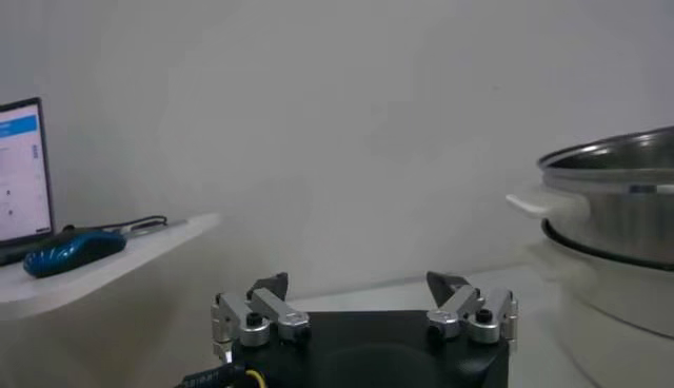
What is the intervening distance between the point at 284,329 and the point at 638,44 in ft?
2.42

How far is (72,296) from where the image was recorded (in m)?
0.30

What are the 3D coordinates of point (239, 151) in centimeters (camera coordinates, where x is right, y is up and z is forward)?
(-19.6, 8.9, 67.4)

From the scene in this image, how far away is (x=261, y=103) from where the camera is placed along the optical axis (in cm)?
65.4

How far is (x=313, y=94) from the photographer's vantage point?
25.26 inches

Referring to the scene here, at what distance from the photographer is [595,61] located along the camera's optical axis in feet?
1.91

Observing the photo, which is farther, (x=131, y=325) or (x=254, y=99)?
(x=131, y=325)

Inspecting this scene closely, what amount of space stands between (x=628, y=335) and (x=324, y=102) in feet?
1.75

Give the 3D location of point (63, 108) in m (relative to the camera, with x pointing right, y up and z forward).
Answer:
(-0.564, 0.181, 0.698)

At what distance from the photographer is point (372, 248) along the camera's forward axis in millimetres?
677

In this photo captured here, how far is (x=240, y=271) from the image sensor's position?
0.72 m

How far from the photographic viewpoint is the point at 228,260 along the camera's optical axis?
715 millimetres

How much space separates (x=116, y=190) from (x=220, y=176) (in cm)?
23.2

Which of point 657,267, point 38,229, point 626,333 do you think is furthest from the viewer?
point 38,229

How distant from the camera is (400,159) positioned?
64.4 centimetres

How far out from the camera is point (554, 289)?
21.04 inches

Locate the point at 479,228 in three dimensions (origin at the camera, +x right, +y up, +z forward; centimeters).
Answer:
(26.2, -5.8, 64.9)

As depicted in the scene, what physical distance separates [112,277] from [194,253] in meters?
0.38

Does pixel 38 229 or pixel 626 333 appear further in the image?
pixel 38 229

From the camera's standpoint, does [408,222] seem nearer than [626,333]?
No

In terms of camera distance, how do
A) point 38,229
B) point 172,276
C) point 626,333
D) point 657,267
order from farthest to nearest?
point 172,276, point 38,229, point 626,333, point 657,267

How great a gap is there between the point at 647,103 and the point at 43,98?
1.13m

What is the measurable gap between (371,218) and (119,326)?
61.9 centimetres
